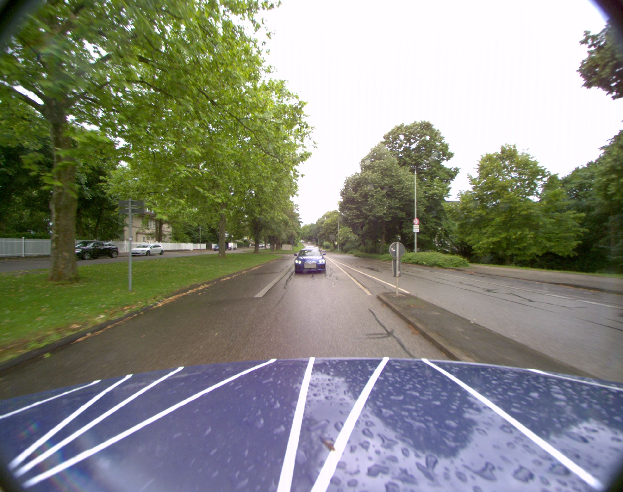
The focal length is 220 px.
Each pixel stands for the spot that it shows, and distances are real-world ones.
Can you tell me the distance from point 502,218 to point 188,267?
25171 mm

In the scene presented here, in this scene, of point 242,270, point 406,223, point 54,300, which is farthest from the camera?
point 406,223

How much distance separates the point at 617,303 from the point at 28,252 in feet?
115

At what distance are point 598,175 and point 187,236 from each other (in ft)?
157

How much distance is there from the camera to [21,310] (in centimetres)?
504

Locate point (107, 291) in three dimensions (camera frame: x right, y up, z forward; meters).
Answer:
(-6.72, -1.39, 7.14)

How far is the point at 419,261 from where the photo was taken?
18650 millimetres

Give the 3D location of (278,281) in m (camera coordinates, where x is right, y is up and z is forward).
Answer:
(-1.65, -1.61, 10.57)

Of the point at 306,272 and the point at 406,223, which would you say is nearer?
the point at 306,272

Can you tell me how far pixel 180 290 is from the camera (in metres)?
8.19

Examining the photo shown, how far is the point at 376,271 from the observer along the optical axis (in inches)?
579

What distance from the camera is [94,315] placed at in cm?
508

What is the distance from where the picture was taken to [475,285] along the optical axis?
9718 millimetres

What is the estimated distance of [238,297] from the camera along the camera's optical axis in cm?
762

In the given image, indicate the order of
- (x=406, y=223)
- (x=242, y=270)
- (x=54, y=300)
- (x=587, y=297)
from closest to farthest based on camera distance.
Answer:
(x=54, y=300)
(x=587, y=297)
(x=242, y=270)
(x=406, y=223)

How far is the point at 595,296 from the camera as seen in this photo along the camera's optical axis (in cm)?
801

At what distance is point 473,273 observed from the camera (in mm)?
13946

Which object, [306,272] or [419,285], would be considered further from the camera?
[306,272]

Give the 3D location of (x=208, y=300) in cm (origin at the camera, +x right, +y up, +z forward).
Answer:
(-346, -172, 723)

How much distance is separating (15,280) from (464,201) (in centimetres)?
2953

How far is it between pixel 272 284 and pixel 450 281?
8.63 meters

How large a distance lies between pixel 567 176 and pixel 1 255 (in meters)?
77.5

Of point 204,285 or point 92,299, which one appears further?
point 204,285
